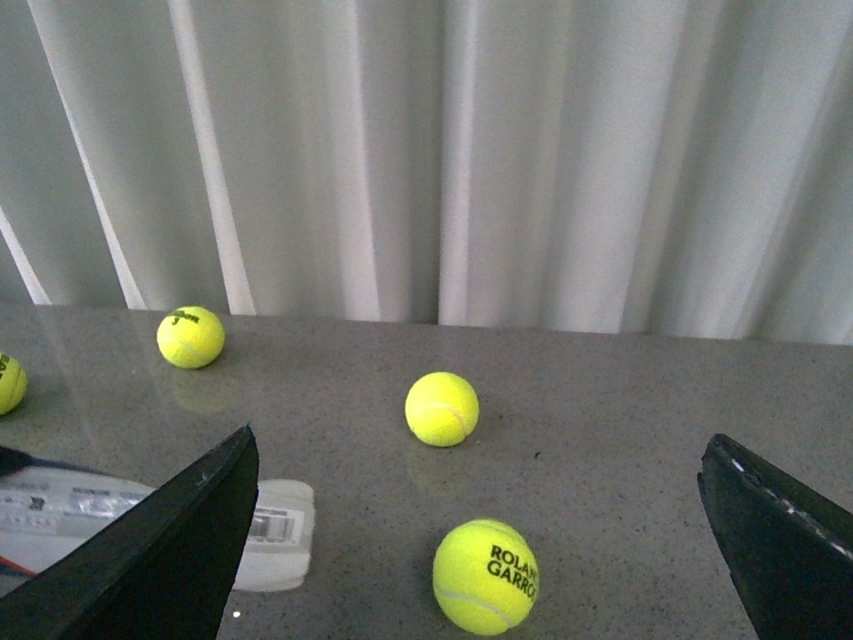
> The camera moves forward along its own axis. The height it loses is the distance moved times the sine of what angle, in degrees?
~29°.
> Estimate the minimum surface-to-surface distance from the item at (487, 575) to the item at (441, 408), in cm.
~12.6 cm.
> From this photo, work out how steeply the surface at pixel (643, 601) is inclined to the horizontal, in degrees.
~0°.
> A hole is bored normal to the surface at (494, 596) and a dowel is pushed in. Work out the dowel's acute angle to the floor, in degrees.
~32°.
